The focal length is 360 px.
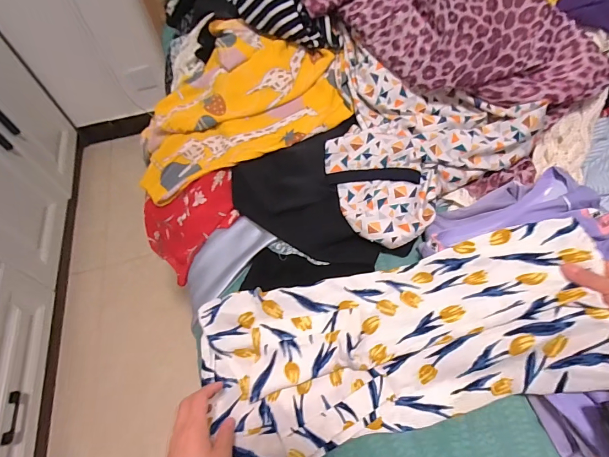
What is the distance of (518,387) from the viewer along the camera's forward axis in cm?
43.7

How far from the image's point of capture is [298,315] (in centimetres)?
51.9

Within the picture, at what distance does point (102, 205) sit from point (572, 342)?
58.08 inches

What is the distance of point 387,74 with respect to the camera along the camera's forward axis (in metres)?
0.604

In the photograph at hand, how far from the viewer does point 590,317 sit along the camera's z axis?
0.385 metres

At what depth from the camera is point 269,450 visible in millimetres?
457

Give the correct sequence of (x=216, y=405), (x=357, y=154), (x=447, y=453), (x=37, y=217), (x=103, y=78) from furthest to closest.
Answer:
(x=103, y=78) > (x=37, y=217) > (x=357, y=154) > (x=216, y=405) > (x=447, y=453)

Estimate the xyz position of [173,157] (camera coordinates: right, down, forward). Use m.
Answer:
(-0.252, -0.137, 0.685)

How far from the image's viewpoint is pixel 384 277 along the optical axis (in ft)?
1.744

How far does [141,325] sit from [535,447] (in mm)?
1064

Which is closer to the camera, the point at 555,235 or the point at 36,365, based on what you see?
the point at 555,235

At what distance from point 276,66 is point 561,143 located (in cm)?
52.1

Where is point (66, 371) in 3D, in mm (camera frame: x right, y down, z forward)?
(-693, 418, 1041)

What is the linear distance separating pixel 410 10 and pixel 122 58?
1176 mm

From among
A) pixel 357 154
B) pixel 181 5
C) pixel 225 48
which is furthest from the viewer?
pixel 181 5

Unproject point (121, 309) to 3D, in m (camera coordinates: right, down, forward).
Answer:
(-0.600, 0.266, 1.170)

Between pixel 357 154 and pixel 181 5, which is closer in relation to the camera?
pixel 357 154

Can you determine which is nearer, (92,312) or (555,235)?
(555,235)

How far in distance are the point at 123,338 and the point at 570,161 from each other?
1.214 meters

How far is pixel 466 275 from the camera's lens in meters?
0.492

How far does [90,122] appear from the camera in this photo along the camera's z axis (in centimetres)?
151.1

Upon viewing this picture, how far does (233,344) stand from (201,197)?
0.923 feet

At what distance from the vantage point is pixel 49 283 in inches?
43.02
